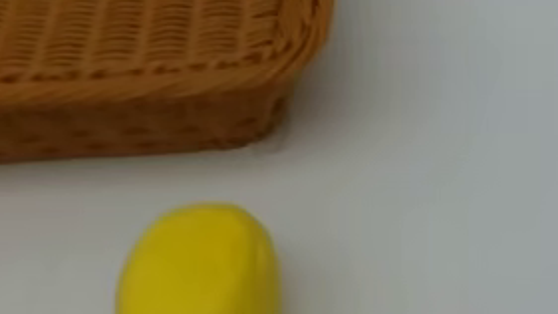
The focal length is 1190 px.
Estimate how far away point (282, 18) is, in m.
0.581
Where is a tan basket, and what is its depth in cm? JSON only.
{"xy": [104, 0], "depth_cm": 64.0}
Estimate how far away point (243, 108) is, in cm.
52.1
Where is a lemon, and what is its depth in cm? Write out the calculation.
Location: (197, 297)
Endpoints: (118, 307), (279, 307)
Span in the image = 279 - 118 = 161 px
True span: about 5.9 cm
Depth = focal length * true span / span in the image = 1190 * 5.9 / 161 = 43.6 cm
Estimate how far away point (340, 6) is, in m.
0.621
